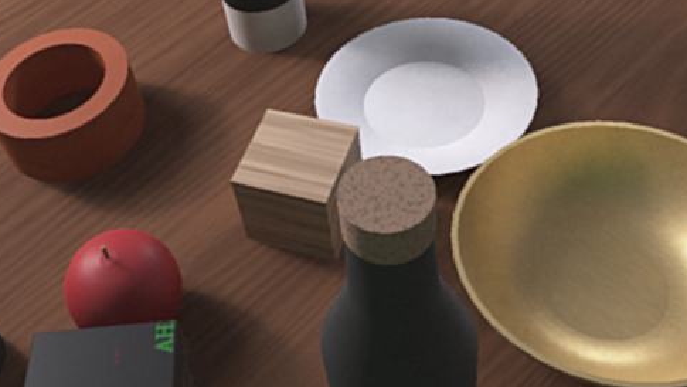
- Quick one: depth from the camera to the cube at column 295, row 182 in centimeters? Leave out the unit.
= 49.5
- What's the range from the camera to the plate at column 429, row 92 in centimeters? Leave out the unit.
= 60.3
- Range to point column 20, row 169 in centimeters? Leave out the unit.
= 59.2
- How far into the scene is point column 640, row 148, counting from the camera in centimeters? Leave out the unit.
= 51.6
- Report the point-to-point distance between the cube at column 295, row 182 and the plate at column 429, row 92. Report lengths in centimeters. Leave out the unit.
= 15.2
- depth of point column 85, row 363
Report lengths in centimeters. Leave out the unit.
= 35.7
